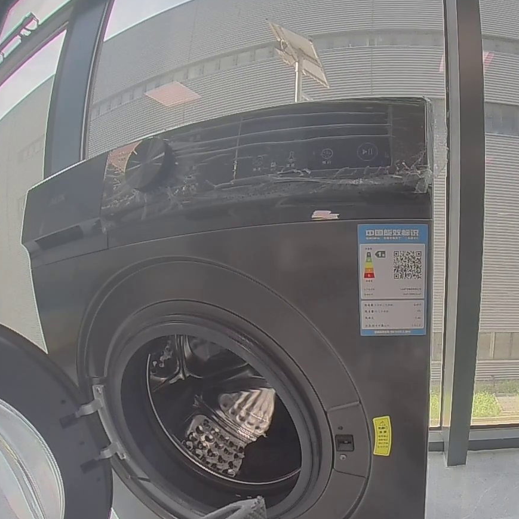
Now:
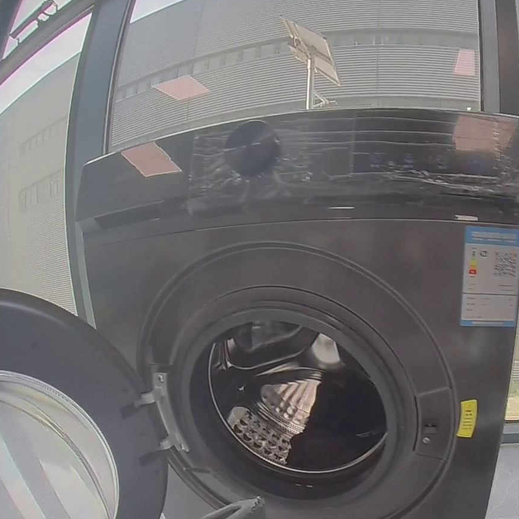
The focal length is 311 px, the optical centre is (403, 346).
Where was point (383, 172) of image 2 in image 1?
[265, 175]
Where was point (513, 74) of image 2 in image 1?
[474, 64]
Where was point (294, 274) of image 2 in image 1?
[195, 287]
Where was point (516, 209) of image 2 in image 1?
[417, 202]
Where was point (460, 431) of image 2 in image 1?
[376, 449]
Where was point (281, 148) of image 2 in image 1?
[174, 161]
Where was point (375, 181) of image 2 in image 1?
[258, 186]
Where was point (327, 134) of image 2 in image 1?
[216, 142]
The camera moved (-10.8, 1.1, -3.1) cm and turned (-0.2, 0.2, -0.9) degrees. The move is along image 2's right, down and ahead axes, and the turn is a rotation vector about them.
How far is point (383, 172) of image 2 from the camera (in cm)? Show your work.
Match in image 1: (265, 175)
Lens distortion: too large to triangulate
Depth by eye ≈ 28.8 cm
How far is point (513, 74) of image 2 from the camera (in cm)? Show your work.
Match in image 1: (474, 64)
Lens distortion: too large to triangulate
Depth by eye ≈ 66.1 cm
